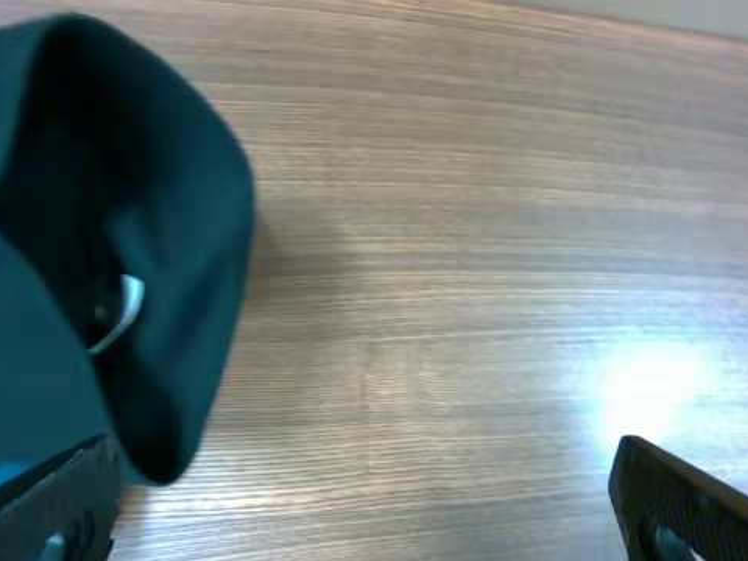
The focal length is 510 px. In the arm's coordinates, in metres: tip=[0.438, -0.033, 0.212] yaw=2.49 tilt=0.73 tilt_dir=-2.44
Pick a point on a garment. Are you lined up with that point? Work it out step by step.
Garment: at (63, 176)
Where the gripper would land if lowered vertically: (295, 428)
Gap right in the image ~ -0.092 m
Gap up in the image ~ 0.086 m
Image right, in the arm's axes = (cos(yaw), sin(yaw)) = (cos(2.49), sin(2.49)) = (-0.795, 0.606)
Image up, in the arm's axes = (-sin(yaw), cos(yaw)) = (-0.606, -0.795)
Move = gap right * image right + gap up * image up = -0.092 * (-0.795, 0.606) + 0.086 * (-0.606, -0.795) = (0.021, -0.124) m
Target = tip + move = (0.438, -0.033) + (0.021, -0.124) = (0.459, -0.157) m
Length of the move = sqrt(0.021**2 + (-0.124)**2) = 0.126 m
Lined up (within 0.02 m)? 0.126 >= 0.02, so no
